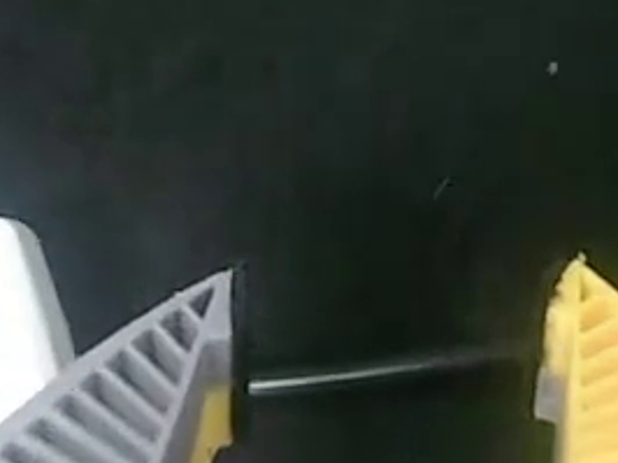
Tell me whether the spot at (x=384, y=22) is closer to the camera than the spot at (x=133, y=387). Return a boolean.
False
how far away is the spot at (x=372, y=333) from the spot at (x=400, y=17)
Use inches.
About 1.8 inches
Compute the depth of the spot at (x=252, y=145) in camera coordinates. Use inches.
About 6.1 inches
Estimate how far from the lens the spot at (x=516, y=382) is. Use inches.
About 6.1 inches
